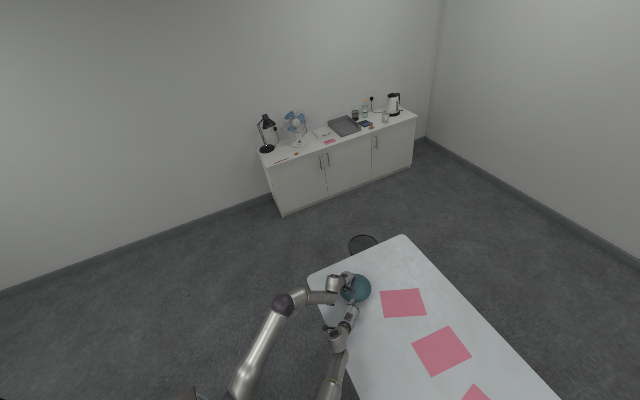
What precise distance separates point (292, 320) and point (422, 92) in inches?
120.87

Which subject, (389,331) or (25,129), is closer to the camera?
(389,331)

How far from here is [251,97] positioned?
103.66 inches

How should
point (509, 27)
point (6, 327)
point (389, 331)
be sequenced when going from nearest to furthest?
point (389, 331)
point (509, 27)
point (6, 327)

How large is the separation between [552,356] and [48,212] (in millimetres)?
4239

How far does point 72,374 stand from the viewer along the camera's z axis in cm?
210.5

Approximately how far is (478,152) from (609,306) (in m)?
1.786

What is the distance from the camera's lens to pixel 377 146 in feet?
10.018

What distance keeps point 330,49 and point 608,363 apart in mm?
3224

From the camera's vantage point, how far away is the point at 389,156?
3218 millimetres

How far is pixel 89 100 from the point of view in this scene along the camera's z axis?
7.072 feet

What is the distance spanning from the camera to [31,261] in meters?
2.693

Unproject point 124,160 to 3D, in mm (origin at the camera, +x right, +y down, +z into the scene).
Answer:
(-1829, -369, 2505)

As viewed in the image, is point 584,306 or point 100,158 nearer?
point 584,306

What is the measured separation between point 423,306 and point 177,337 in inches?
78.55

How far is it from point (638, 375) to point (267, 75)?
347.6 centimetres

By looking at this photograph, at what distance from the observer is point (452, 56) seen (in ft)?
9.764

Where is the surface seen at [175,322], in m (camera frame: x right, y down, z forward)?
(-1.251, 1.060, 2.318)

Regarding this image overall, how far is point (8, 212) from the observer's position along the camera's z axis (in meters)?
2.374

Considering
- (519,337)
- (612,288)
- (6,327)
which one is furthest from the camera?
(6,327)

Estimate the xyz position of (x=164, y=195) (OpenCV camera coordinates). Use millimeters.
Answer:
(-1654, -48, 2848)

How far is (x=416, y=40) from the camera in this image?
2.981m
